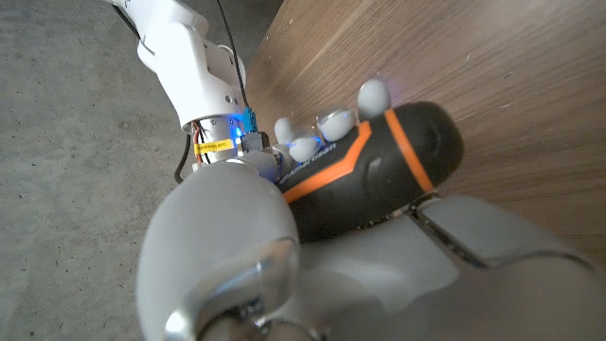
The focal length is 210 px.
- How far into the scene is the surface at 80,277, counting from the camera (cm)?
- I'd estimate 59.9 centimetres.
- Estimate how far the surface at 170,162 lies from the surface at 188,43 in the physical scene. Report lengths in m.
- 0.652 metres
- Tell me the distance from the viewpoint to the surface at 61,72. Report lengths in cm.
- It's about 64.5 centimetres away.
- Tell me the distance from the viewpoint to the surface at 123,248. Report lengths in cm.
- 65.9 centimetres or so.
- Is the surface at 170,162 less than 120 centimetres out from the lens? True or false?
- True
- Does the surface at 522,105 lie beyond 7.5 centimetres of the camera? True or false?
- True
